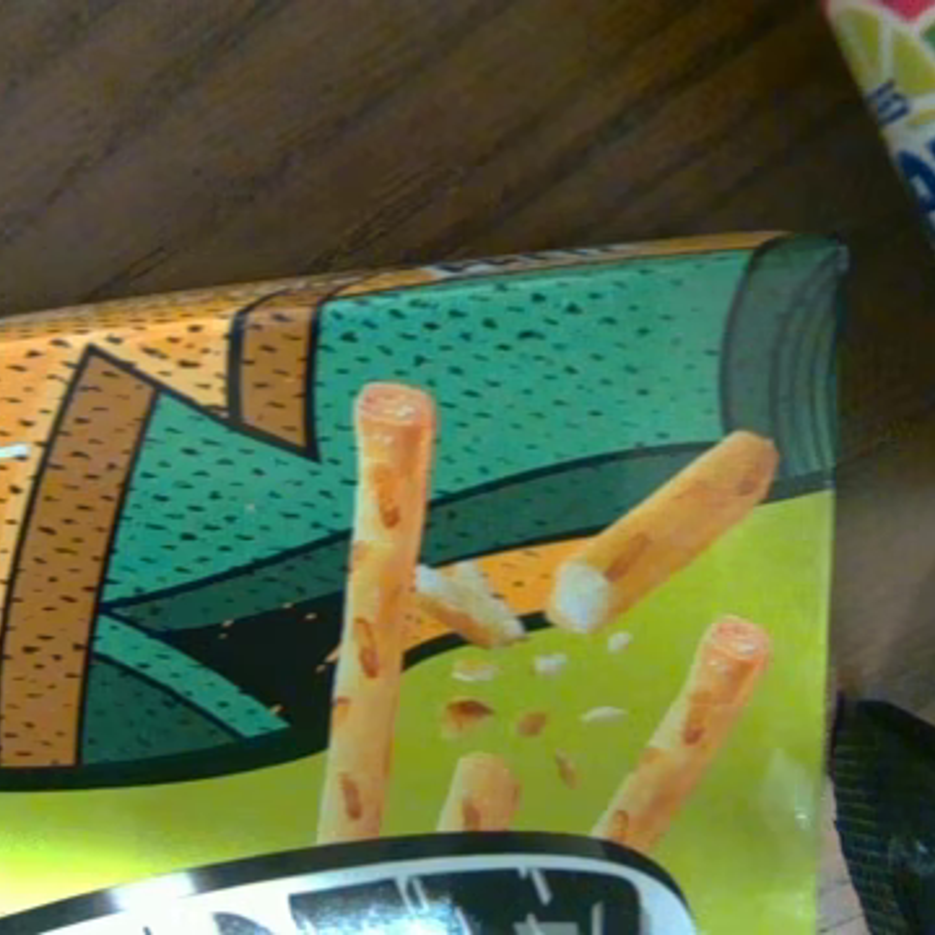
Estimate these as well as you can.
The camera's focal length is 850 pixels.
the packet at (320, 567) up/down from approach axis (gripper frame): 36 mm up
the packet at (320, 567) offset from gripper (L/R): 7 mm to the left
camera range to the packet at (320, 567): 67 mm
